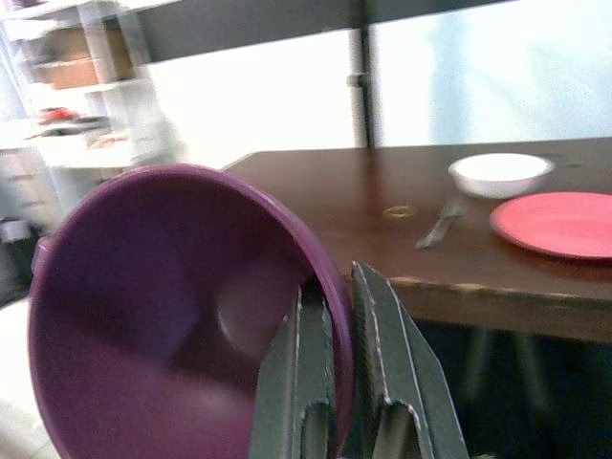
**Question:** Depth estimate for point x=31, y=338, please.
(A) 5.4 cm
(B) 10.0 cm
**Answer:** B

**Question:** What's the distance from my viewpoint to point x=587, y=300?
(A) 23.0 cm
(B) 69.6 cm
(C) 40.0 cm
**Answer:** C

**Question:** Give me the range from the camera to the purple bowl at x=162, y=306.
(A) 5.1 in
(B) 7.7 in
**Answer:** A

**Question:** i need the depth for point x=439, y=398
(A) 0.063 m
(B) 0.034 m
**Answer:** A

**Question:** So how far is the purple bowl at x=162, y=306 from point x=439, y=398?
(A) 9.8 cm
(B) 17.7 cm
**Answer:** A

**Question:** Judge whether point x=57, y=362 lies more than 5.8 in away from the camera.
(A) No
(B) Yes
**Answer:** A

